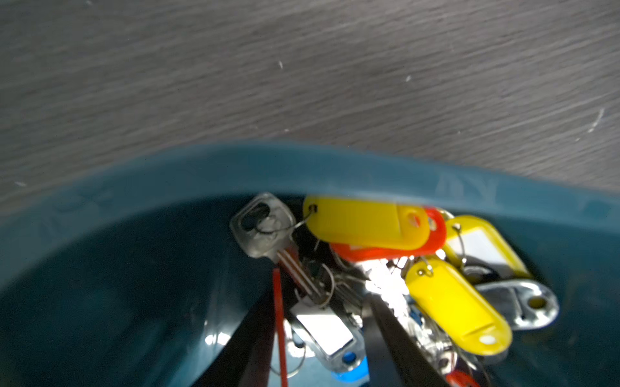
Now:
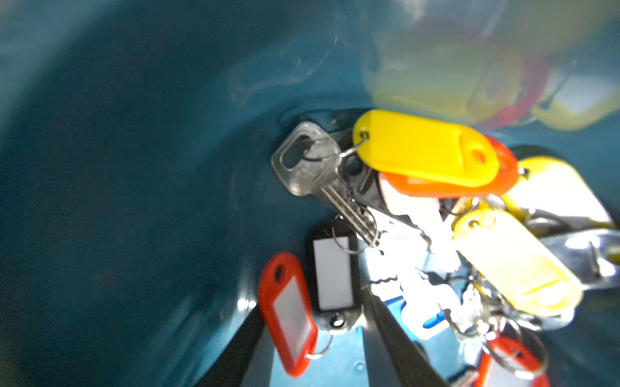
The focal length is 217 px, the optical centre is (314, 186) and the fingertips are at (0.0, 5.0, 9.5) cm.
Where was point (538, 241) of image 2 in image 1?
[473, 288]
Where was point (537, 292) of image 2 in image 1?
[477, 332]
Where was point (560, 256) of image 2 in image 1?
[492, 302]
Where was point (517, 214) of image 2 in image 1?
[454, 262]
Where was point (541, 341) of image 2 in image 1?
[487, 374]
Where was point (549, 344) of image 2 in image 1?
[493, 377]
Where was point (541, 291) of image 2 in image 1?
[480, 332]
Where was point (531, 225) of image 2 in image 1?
[467, 272]
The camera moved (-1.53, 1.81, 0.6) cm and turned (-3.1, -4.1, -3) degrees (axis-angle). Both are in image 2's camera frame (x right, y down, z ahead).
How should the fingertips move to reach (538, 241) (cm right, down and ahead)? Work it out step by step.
In image 1: (473, 288)
Lens distortion: small
With the camera's turn undone = (473, 288) rotated by (3.1, 4.1, 3) degrees = (488, 288)
Parallax in x = 488 - 538 = -50 px
Pixels from centre = 488 - 314 = 174 px
Depth = (focal length * move right - pixels from centre * move ahead) / parallax = (217 * (-1.53) - 174 * 0.6) / (-50) = (-332.01 - 104.4) / (-50) = -436.41 / (-50) = 8.7 cm
Right of the camera = (x - centre x) * depth / focal length = (538 - 314) * 8.7 / 217 = 9.0 cm
Down from the camera = (y - centre y) * depth / focal length = (241 - 186) * 8.7 / 217 = 2.2 cm
Offset = (right, down, depth) - fingertips = (9.0, 2.2, 8.7) - (0.0, 5.0, 9.5) = (9.0, -2.8, -0.8) cm
Between the fingers? no
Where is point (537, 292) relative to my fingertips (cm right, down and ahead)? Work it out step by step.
In image 1: (477, 332)
Lens distortion: small
With the camera's turn undone = (477, 332) rotated by (3.1, 4.1, 3) degrees = (488, 332)
Parallax in x = 488 - 537 = -49 px
Pixels from centre = 488 - 314 = 174 px
Depth = (focal length * move right - pixels from centre * move ahead) / parallax = (217 * (-1.53) - 174 * 0.6) / (-49) = (-332.01 - 104.4) / (-49) = -436.41 / (-49) = 8.9 cm
Right of the camera: about 9.2 cm
Down from the camera: about 4.1 cm
Offset = (right, down, depth) - fingertips = (9.2, 4.1, 8.9) - (0.0, 5.0, 9.5) = (9.2, -0.9, -0.6) cm
Between the fingers? no
